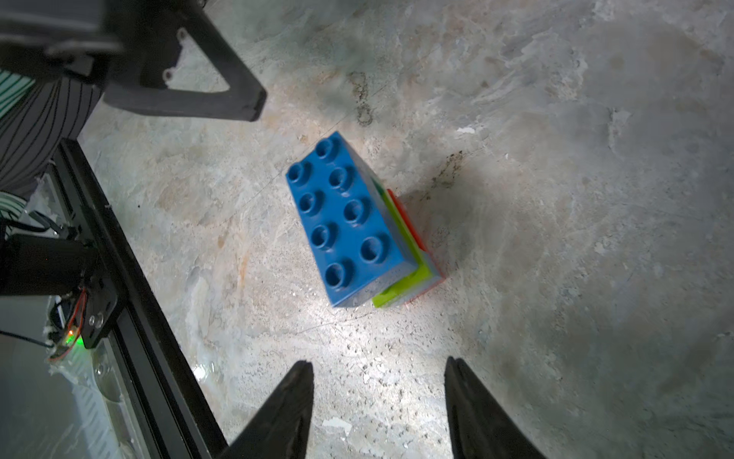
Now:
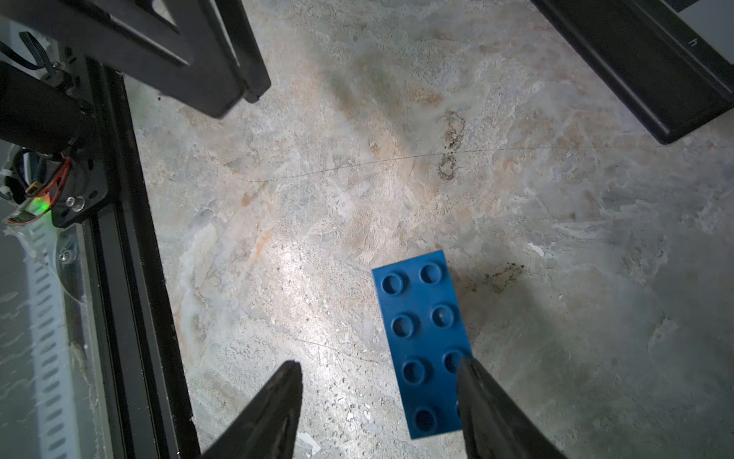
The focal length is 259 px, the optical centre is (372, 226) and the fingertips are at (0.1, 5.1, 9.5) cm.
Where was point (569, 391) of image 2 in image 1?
[557, 234]
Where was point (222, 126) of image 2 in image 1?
[187, 197]
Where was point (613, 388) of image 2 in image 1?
[598, 205]
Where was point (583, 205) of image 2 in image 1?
[489, 70]
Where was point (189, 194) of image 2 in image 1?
[179, 264]
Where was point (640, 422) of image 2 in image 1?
[642, 221]
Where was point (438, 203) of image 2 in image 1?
[369, 147]
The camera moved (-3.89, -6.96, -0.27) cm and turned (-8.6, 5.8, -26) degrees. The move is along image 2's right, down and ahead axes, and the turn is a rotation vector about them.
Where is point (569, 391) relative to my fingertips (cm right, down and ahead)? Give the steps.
In image 1: (557, 234)
Lens distortion: small, but non-square pixels can throw off triangulation
Estimated depth ≈ 15.7 cm
Right of the camera ≈ 12.0 cm
Down from the camera ≈ 9.4 cm
From the fingertips = (right, down, depth) - fingertips = (12.0, 9.4, 15.7) - (0.1, 5.1, 9.5) = (11.9, 4.3, 6.2) cm
Would closing now pinch that exact spot? no
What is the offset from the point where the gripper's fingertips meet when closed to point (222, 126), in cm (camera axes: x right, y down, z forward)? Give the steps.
In image 1: (187, 197)
Lens distortion: small, but non-square pixels can throw off triangulation
Estimated depth ≈ 24.4 cm
Right of the camera ≈ -14.3 cm
Down from the camera ≈ -8.8 cm
From the fingertips = (right, down, depth) - fingertips = (-14.3, -8.8, 24.4) - (0.1, 5.1, 9.5) = (-14.4, -13.9, 14.9) cm
Would closing now pinch that exact spot? no
